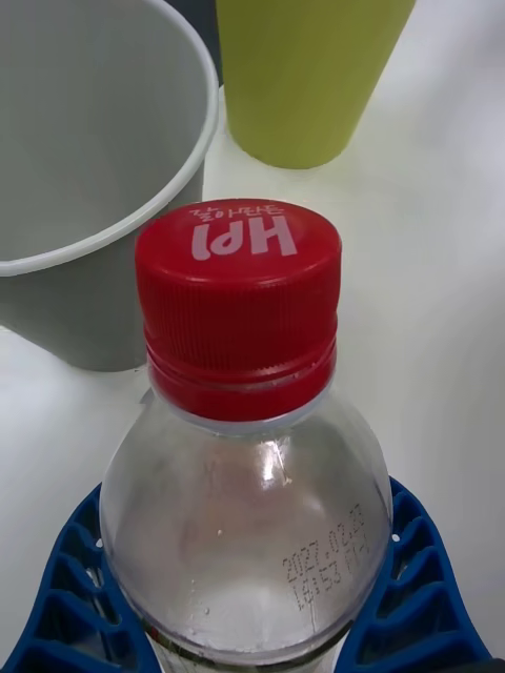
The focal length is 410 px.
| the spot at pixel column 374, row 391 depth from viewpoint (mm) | 394 |
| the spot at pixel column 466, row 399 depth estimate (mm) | 397 |
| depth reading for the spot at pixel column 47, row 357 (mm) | 384 |
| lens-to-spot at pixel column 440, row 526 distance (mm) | 354 |
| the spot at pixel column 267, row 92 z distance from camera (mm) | 399 |
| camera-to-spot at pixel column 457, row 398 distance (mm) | 397 |
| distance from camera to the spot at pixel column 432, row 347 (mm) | 415 |
